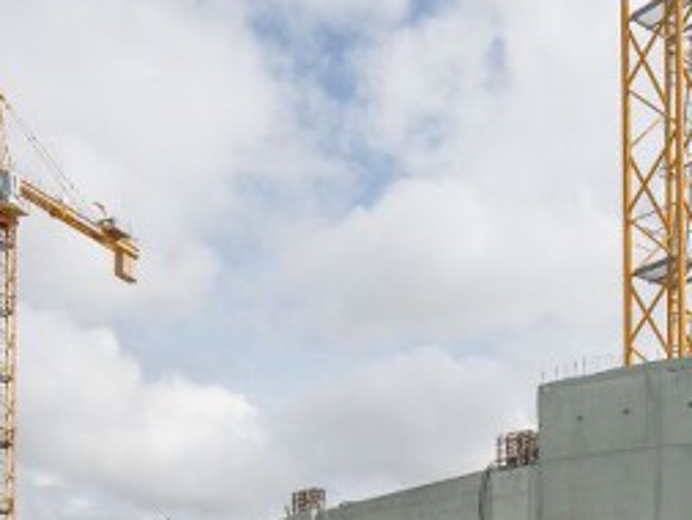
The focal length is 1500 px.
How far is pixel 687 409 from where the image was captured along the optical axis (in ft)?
79.4

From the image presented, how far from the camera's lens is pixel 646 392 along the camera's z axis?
81.0 ft

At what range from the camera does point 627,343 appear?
36.1 m

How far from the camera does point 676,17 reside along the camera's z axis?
3686 cm

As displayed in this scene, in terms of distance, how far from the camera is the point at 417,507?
29269 millimetres

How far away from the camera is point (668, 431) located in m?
24.3
